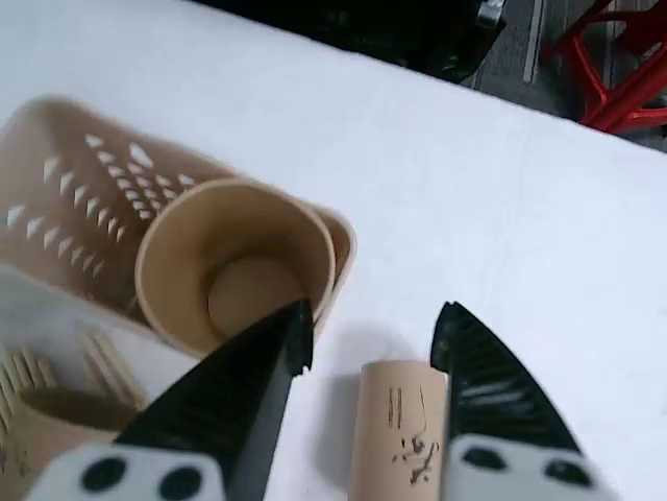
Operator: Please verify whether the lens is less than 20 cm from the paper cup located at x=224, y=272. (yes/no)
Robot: No
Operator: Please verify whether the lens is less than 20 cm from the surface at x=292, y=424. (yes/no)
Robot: No
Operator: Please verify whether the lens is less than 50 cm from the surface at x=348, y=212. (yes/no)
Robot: Yes
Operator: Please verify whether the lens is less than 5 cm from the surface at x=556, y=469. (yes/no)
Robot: No
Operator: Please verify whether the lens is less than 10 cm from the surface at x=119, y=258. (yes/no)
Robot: No
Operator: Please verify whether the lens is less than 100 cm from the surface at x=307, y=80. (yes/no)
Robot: Yes
